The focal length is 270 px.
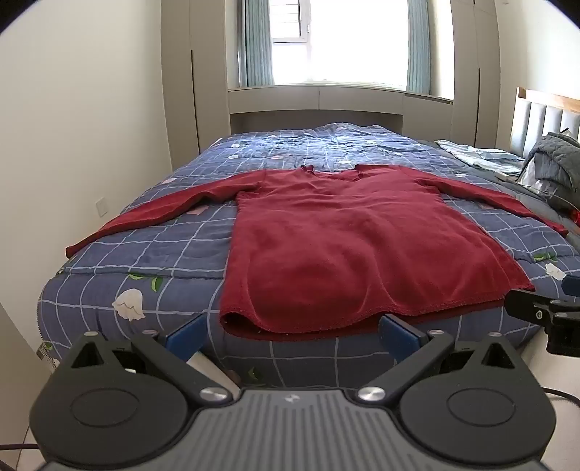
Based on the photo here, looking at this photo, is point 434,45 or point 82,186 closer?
point 82,186

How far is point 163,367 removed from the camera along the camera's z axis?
0.07 m

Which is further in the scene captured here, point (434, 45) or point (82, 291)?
point (434, 45)

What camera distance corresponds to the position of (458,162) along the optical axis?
1014 mm

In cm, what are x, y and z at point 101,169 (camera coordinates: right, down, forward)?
(-107.7, -46.2, 117.1)

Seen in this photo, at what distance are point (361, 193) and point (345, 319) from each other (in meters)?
0.35

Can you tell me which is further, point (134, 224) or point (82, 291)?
point (134, 224)

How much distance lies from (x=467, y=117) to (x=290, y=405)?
8.425 feet

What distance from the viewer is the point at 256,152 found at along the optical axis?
3.087 ft

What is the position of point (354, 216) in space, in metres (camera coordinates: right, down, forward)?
(0.094, -0.056, 0.411)

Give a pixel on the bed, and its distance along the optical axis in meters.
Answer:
[120,261], 0.330 meters

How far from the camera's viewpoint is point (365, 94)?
1.76 meters

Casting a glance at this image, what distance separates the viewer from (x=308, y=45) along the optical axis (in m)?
2.01

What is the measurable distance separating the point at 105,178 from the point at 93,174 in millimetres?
111

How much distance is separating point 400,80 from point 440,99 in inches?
23.12

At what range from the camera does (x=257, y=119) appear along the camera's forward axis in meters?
2.05

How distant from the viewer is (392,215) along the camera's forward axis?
15.51 inches

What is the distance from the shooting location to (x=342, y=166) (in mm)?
733
